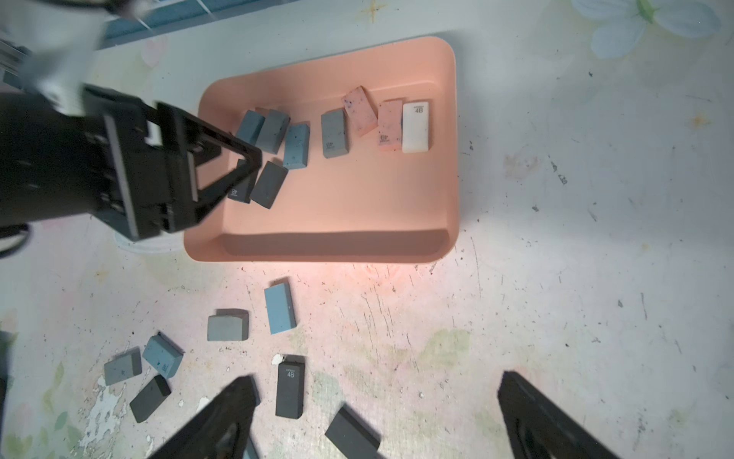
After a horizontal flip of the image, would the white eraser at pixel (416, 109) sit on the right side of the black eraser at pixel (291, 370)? No
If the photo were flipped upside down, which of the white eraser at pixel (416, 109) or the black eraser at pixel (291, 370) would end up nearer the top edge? The black eraser
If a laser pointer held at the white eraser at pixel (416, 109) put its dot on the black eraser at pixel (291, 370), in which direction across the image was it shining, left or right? Left
